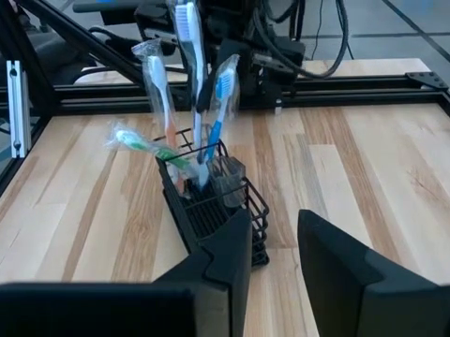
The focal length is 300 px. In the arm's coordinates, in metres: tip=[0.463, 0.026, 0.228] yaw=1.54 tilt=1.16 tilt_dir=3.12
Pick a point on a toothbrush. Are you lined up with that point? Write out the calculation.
Toothbrush: at (225, 82)
Where the gripper would land if lowered vertically: below the image
Offset right in the image ≈ -0.032 m
Offset up in the image ≈ 0.214 m
Image right, in the arm's axes = (cos(yaw), sin(yaw)) = (cos(1.54), sin(1.54)) = (0.031, 1.000)
Image up, in the arm's axes = (-sin(yaw), cos(yaw)) = (-1.000, 0.031)
Move = offset right * image right + offset up * image up = -0.032 * (0.031, 1.000) + 0.214 * (-1.000, 0.031) = (-0.215, -0.025) m
Goal = tip + move = (0.463, 0.026) + (-0.215, -0.025) = (0.248, 0.001) m
Distance to move = sqrt((-0.215)^2 + (-0.025)^2) = 0.216 m
Lined up (within 0.02 m)? 0.216 >= 0.02, so no
